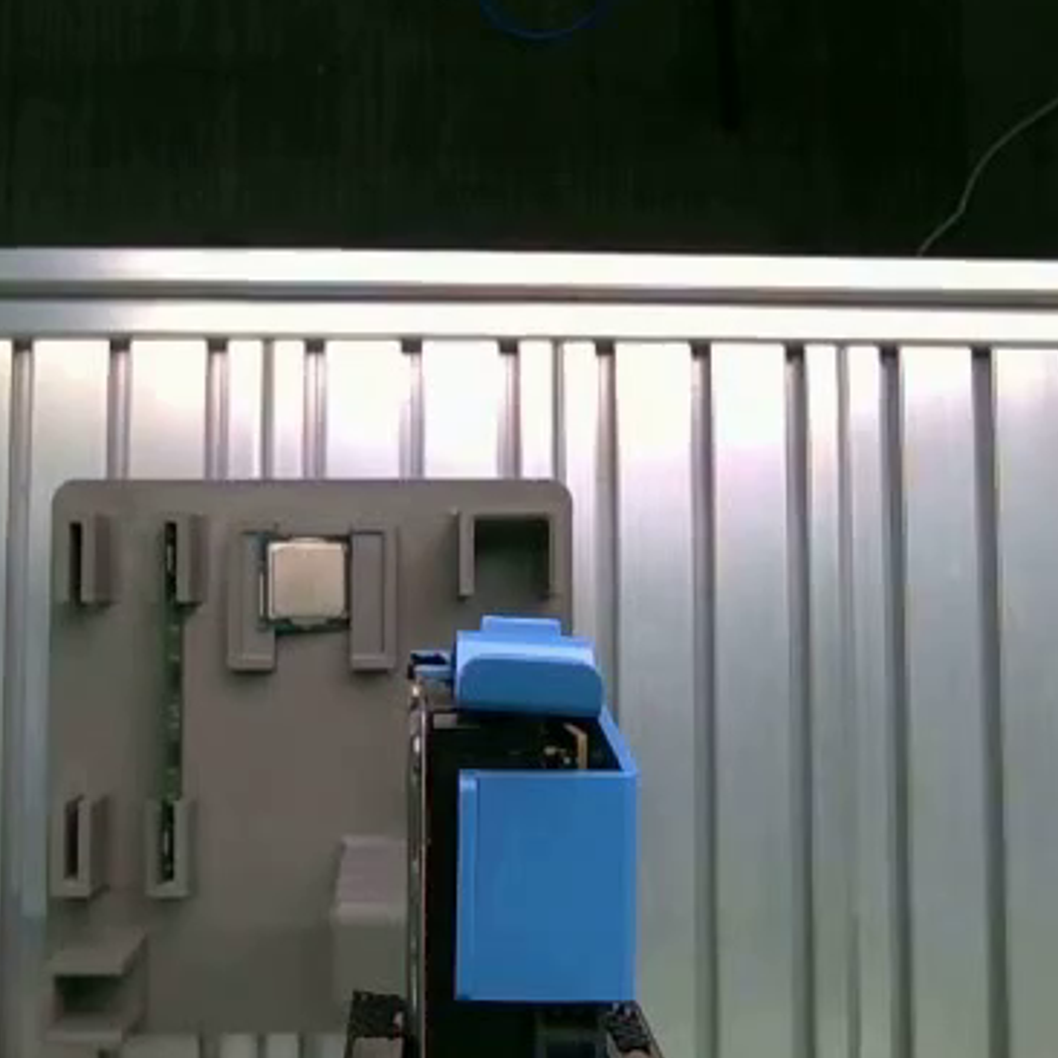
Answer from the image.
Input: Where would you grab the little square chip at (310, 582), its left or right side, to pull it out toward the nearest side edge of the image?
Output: Left
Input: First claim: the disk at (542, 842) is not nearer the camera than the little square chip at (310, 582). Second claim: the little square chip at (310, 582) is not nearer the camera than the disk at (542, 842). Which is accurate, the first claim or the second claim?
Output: The second claim
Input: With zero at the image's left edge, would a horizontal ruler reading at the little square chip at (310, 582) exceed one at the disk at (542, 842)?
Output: No
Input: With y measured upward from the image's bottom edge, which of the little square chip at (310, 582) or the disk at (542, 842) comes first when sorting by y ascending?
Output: The disk
